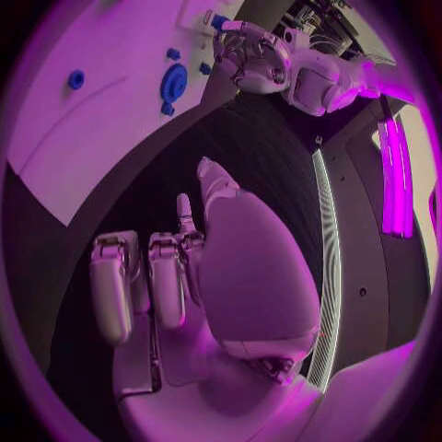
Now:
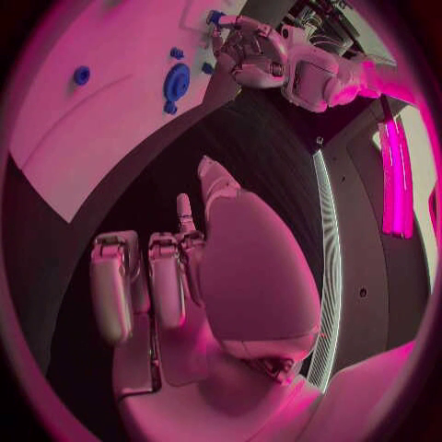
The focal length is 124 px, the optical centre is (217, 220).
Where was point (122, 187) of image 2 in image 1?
[121, 188]
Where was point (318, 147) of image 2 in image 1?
[317, 147]
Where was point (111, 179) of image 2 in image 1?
[110, 180]
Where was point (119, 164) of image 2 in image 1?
[117, 165]
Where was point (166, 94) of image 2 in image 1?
[163, 95]
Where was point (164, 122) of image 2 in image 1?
[162, 123]
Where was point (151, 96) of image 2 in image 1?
[148, 97]
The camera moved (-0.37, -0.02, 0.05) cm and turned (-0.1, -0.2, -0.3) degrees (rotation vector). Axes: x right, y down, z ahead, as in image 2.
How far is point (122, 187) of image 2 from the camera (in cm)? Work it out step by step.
In image 1: (121, 188)
Lens distortion: too large to triangulate
Depth by eye ≈ 22.6 cm
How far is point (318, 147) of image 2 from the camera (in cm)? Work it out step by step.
In image 1: (317, 147)
Lens distortion: too large to triangulate
Depth by eye ≈ 204.3 cm
